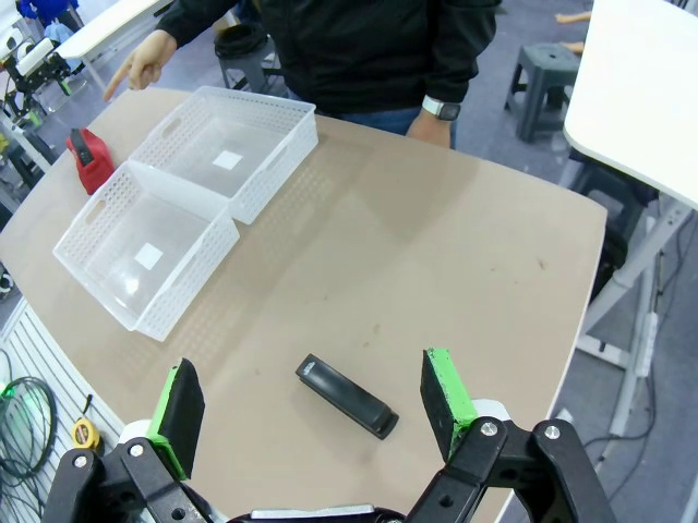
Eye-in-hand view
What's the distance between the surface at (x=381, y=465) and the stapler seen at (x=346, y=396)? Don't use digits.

Nine centimetres.

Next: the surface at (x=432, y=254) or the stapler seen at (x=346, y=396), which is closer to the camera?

The stapler seen at (x=346, y=396).

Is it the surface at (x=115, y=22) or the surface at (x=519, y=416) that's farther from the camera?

The surface at (x=115, y=22).

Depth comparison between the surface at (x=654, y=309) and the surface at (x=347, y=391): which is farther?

The surface at (x=654, y=309).

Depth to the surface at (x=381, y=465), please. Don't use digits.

Thirty-eight centimetres.

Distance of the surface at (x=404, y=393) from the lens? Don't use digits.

Forty-two centimetres.

